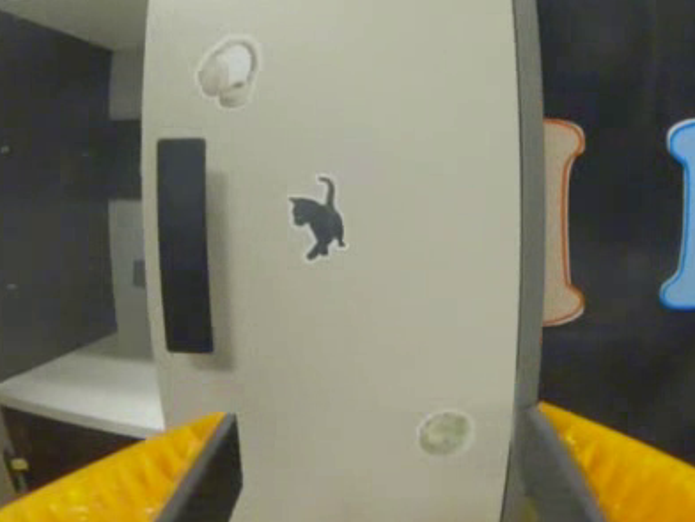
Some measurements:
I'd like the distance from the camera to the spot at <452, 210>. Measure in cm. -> Roughly 39.1 cm from the viewpoint.
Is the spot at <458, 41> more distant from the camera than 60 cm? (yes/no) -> No
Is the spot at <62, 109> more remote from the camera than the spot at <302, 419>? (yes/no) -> Yes
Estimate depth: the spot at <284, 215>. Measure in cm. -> Depth: 39.2 cm.
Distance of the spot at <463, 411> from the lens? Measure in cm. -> Its depth is about 42.3 cm.
